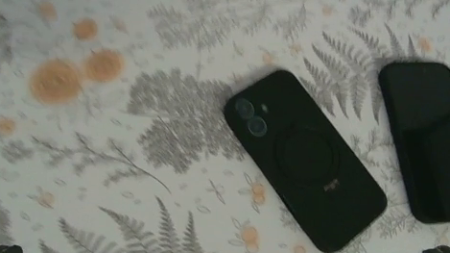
Q: Let me know the length of the black-cased phone at [322, 182]. [cm]
A: 14.9 centimetres
Q: Say the depth of the black-cased phone at [322, 182]. [cm]
A: 34.0 centimetres
